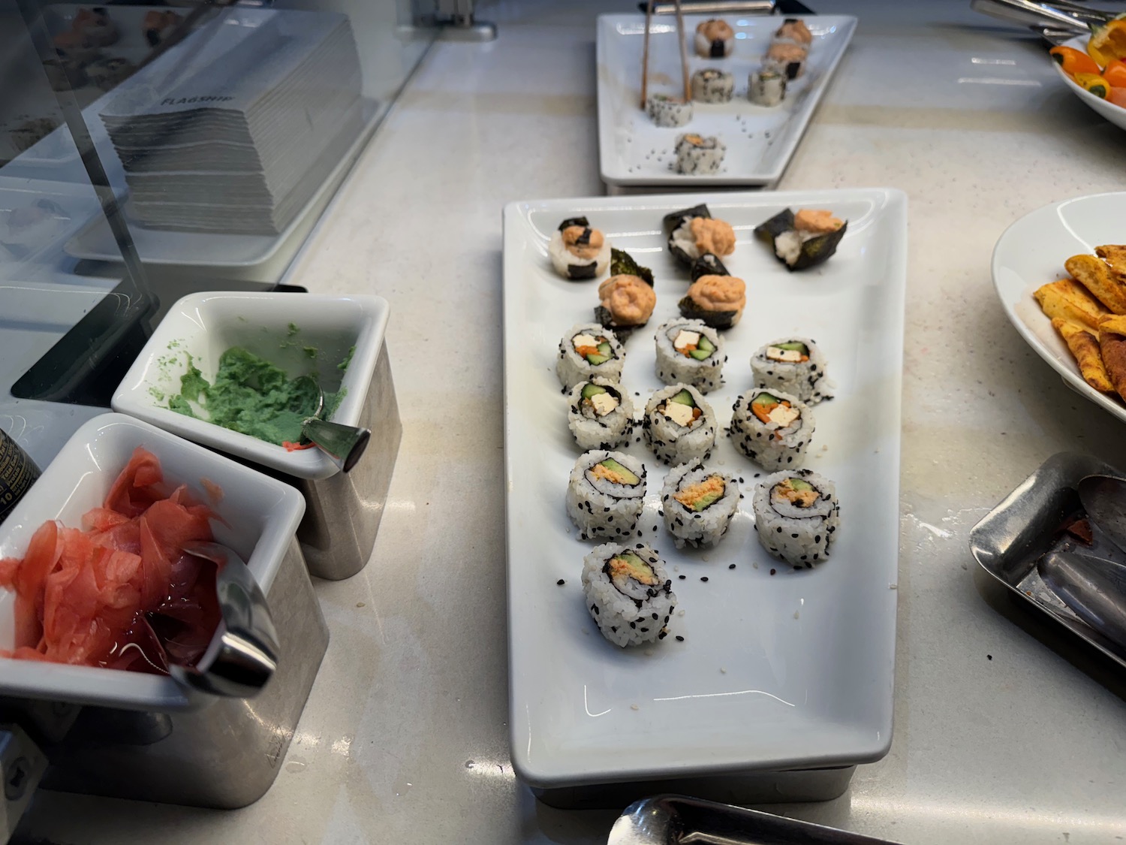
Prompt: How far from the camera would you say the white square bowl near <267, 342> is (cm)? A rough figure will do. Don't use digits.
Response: Fifty-six centimetres.

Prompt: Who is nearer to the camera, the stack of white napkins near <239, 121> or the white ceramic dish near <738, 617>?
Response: The white ceramic dish.

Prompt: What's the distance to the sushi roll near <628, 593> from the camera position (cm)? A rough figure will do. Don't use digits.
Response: Forty-nine centimetres.

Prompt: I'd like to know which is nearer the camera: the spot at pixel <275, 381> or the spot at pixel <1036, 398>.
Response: The spot at pixel <275, 381>.

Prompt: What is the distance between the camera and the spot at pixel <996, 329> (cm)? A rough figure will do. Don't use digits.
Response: Seventy centimetres.

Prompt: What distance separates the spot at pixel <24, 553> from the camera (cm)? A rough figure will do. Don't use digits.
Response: Forty-two centimetres.

